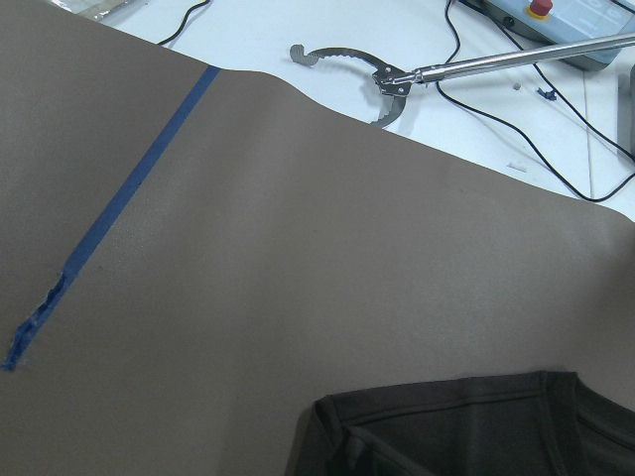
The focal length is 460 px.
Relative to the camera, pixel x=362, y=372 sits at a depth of 0.262 meters.
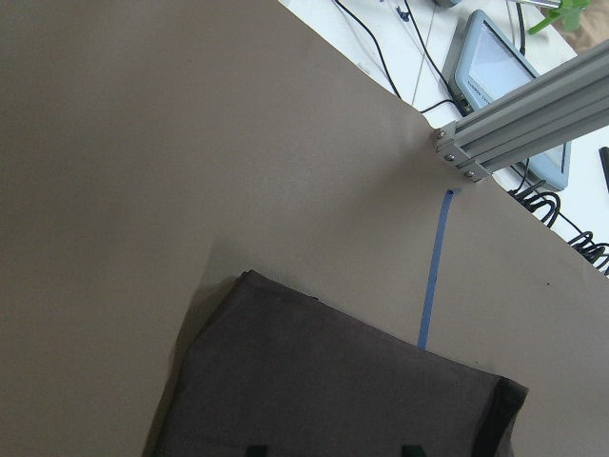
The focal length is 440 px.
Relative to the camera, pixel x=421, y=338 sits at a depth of 0.388 meters.
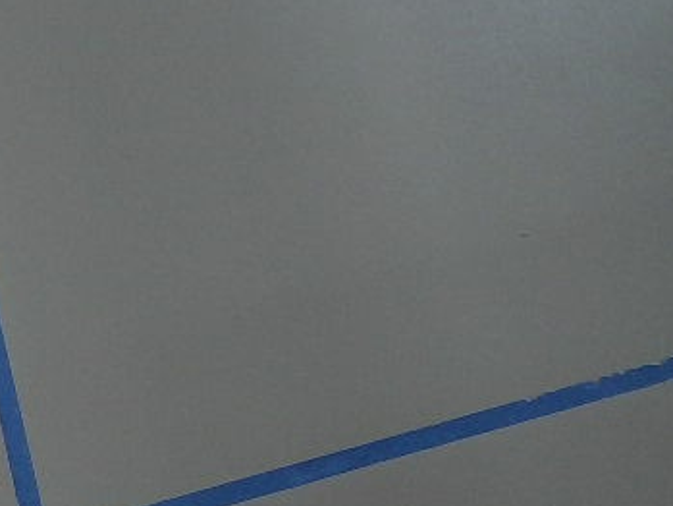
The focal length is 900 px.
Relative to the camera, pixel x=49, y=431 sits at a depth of 0.401 meters.
